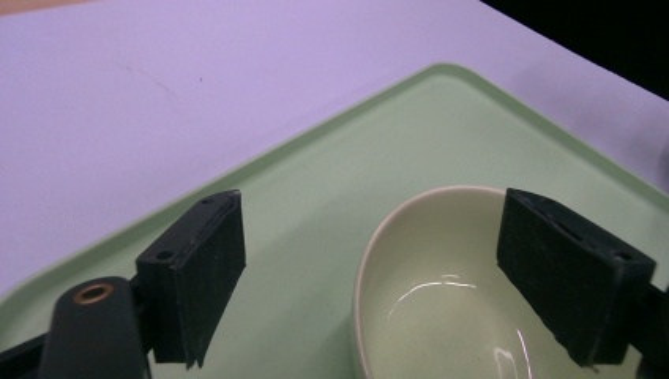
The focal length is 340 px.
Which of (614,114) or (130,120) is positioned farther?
(614,114)

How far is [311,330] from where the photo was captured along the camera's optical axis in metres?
0.161

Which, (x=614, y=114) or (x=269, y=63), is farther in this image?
(x=614, y=114)

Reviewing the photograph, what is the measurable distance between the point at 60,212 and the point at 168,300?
0.507ft

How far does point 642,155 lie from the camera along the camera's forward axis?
12.14 inches

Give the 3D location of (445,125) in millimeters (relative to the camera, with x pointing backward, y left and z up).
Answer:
(-279, -92, 52)

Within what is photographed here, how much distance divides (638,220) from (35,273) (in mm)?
370

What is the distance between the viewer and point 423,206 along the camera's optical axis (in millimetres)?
146

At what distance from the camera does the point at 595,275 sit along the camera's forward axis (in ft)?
0.224

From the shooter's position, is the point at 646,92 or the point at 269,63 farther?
the point at 646,92

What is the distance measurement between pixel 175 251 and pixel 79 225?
5.64 inches

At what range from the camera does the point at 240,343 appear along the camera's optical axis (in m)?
0.153

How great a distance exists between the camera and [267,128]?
0.780ft

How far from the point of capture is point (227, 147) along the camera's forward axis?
0.725 feet

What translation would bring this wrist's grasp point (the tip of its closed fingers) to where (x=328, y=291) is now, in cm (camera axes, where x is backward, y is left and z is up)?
(-6.2, 1.3, -4.6)

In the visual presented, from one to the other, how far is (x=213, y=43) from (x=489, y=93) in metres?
0.249

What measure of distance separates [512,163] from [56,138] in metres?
0.311

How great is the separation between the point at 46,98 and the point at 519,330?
0.309 m

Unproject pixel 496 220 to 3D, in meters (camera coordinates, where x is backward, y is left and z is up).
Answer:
(-0.156, -0.075, -0.014)

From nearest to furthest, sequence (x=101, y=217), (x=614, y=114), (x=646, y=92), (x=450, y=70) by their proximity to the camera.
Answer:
1. (x=101, y=217)
2. (x=450, y=70)
3. (x=614, y=114)
4. (x=646, y=92)

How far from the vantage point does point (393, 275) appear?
0.569ft

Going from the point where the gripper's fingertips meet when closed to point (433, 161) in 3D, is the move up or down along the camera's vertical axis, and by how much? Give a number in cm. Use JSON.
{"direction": "up", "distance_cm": 2.6}

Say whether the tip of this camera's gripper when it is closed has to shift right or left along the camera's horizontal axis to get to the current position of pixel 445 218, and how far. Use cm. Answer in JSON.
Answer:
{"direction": "right", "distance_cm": 4.1}

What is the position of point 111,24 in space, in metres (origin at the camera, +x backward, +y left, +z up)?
(-0.274, 0.179, 0.133)

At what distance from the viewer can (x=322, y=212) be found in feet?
0.667

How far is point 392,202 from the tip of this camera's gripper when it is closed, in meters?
0.109

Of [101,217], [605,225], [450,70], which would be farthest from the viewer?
[450,70]
